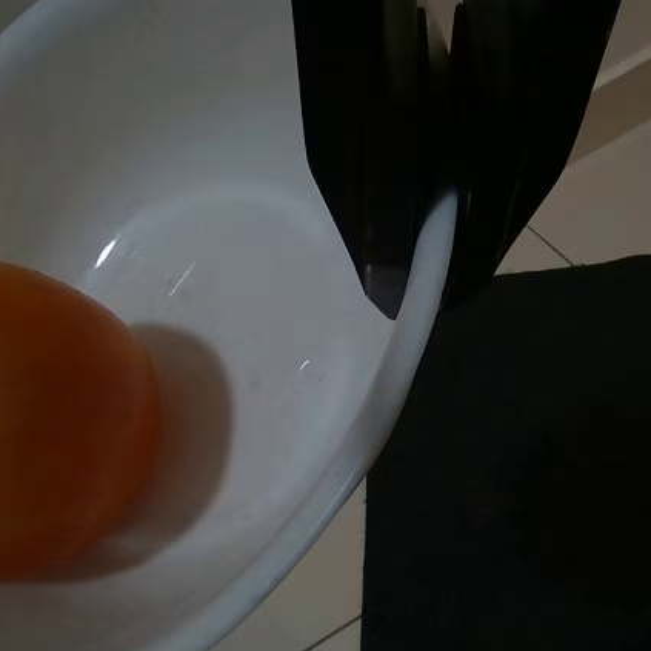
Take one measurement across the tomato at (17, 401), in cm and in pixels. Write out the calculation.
Real size ≈ 6.0 cm
Opposite edges: (17, 267), (17, 579)
Apparent size = 579 − 267 = 312 px
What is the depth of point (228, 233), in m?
0.150
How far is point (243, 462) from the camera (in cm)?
12.8
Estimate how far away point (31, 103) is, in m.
0.153
